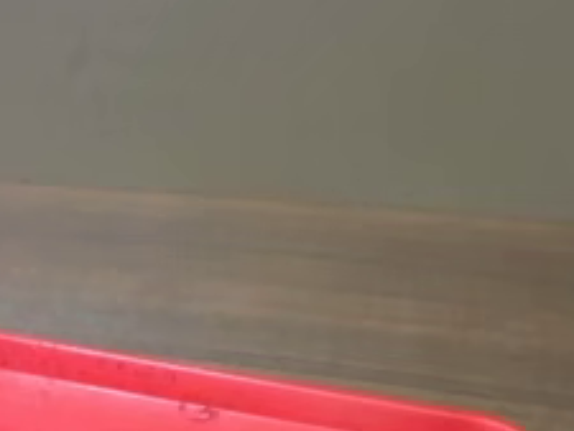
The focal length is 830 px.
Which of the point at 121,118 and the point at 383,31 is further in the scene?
the point at 121,118

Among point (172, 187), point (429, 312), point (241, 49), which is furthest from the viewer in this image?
point (172, 187)

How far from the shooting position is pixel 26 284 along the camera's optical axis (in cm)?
59.2

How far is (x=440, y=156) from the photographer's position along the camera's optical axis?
2.029 ft

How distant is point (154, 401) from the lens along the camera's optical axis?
44.3cm

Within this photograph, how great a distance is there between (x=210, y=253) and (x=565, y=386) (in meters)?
0.284

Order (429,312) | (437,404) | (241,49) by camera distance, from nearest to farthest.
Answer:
1. (437,404)
2. (429,312)
3. (241,49)

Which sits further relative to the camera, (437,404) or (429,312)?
(429,312)

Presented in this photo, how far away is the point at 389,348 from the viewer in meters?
0.470

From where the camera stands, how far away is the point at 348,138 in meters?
0.642

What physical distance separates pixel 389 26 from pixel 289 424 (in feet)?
1.015

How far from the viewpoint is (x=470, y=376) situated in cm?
43.6

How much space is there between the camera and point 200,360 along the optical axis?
482 mm

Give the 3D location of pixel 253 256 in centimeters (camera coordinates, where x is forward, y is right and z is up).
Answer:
(59.9, -2.1, -2.9)

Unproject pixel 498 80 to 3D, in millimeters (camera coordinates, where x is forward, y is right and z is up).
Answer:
(577, 151, 97)

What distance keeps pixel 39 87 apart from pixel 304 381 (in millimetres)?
404

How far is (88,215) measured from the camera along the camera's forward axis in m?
0.700

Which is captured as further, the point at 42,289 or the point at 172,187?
the point at 172,187

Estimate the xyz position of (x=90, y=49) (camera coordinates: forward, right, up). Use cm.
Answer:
(70.0, -15.2, 13.2)

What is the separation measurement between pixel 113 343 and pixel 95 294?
6.7 cm

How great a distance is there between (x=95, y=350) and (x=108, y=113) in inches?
11.62

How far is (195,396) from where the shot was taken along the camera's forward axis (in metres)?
0.437

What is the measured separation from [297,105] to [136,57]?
13.7cm
